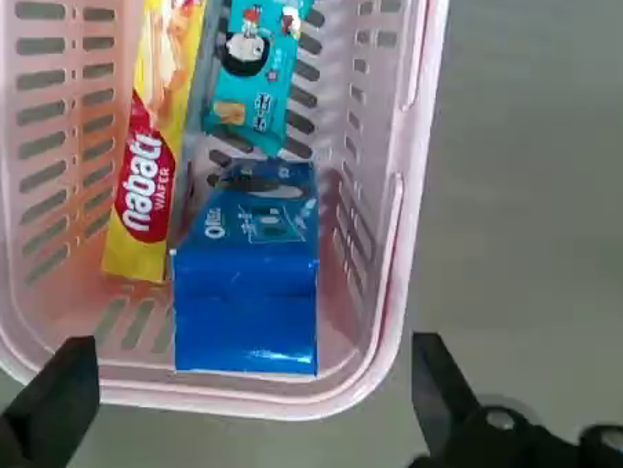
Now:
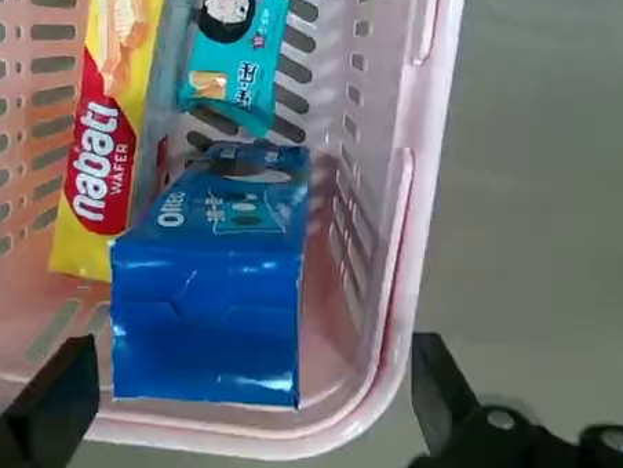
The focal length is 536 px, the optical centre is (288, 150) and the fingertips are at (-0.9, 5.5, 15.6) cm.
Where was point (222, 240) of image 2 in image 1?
[257, 249]
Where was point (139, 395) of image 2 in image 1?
[194, 368]
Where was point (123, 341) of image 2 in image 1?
[182, 328]
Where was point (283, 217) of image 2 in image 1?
[301, 228]
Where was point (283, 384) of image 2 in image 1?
[305, 358]
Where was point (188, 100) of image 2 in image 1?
[212, 125]
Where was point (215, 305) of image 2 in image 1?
[252, 298]
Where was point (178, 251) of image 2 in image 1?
[223, 258]
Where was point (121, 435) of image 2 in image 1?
[176, 403]
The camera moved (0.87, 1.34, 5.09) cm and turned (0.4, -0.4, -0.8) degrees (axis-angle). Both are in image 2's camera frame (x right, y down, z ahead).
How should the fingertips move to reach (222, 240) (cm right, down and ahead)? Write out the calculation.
In image 1: (257, 249)
Lens distortion: small
With the camera's turn undone = (257, 249) rotated by (-0.4, 0.4, 0.8) degrees = (259, 252)
Disparity in x = 259 - 222 = 37 px
Pixels from centre = 259 - 288 = -29 px
Depth = (focal length * move right - pixels from centre * move ahead) / disparity = (536 * 0.87 - (-29) * 5.09) / 37 = (466.32 - (-147.61)) / 37 = 613.93 / 37 = 16.6 cm
Right of the camera = (x - centre x) * depth / focal length = (222 - 288) * 16.6 / 536 = -2.0 cm
Down from the camera = (y - centre y) * depth / focal length = (240 - 150) * 16.6 / 536 = 2.8 cm
Offset = (right, down, depth) - fingertips = (-2.0, 2.8, 16.6) - (-0.9, 5.5, 15.6) = (-1.1, -2.7, 1.0) cm
Between the fingers? no
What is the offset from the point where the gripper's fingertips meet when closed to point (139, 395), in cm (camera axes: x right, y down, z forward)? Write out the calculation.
In image 1: (194, 368)
Lens distortion: small
With the camera's turn undone = (194, 368) rotated by (-0.4, 0.4, 0.8) degrees = (195, 371)
Disparity in x = 195 - 139 = 56 px
Pixels from centre = 195 - 288 = -93 px
Depth = (focal length * move right - pixels from centre * move ahead) / disparity = (536 * 0.87 - (-93) * 5.09) / 56 = (466.32 - (-473.37)) / 56 = 939.69 / 56 = 16.8 cm
Right of the camera = (x - centre x) * depth / focal length = (139 - 288) * 16.8 / 536 = -4.7 cm
Down from the camera = (y - centre y) * depth / focal length = (395 - 150) * 16.8 / 536 = 7.7 cm
Offset = (right, down, depth) - fingertips = (-4.7, 7.7, 16.8) - (-0.9, 5.5, 15.6) = (-3.8, 2.2, 1.2) cm
Between the fingers? no
